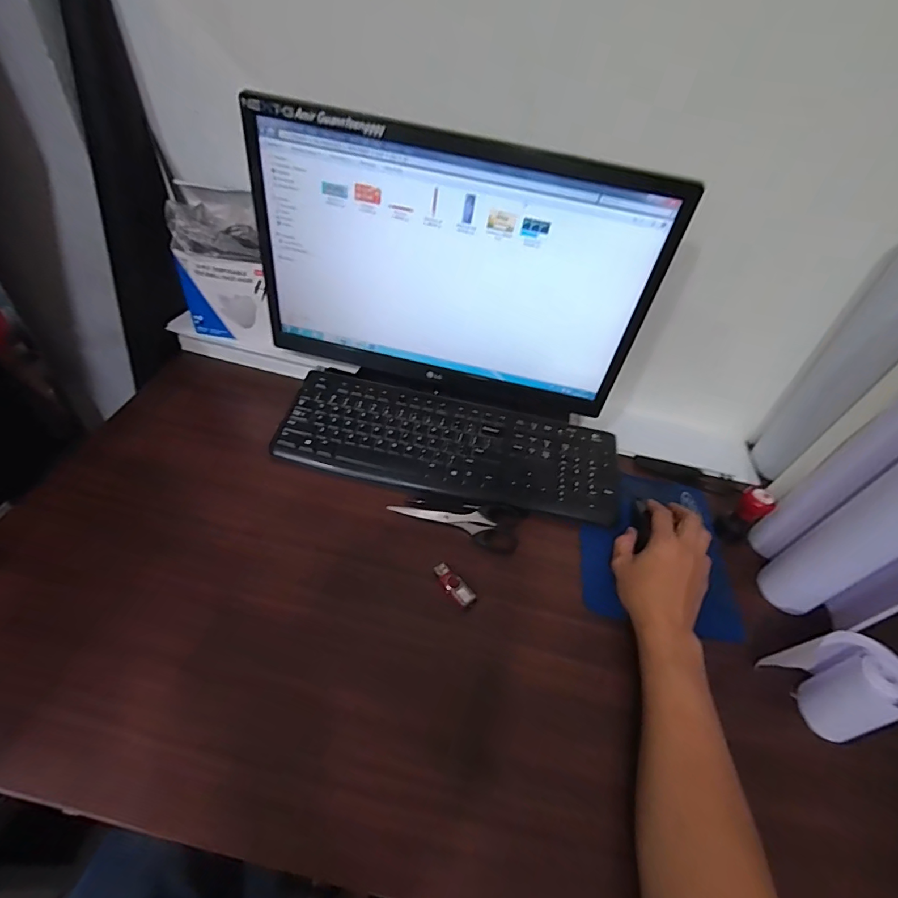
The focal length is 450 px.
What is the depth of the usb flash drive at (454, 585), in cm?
47.3
